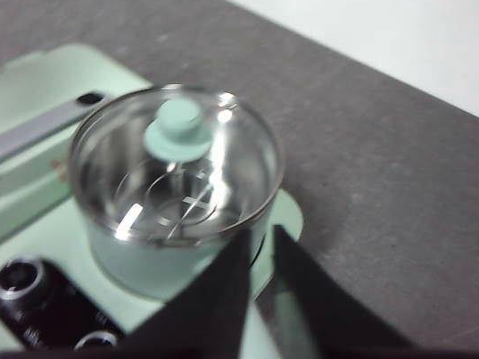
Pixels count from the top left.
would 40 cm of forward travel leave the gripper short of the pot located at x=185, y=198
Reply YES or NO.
NO
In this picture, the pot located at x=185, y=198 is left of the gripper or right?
Left
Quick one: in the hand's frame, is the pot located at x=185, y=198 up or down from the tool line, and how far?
Down: 10.1 cm
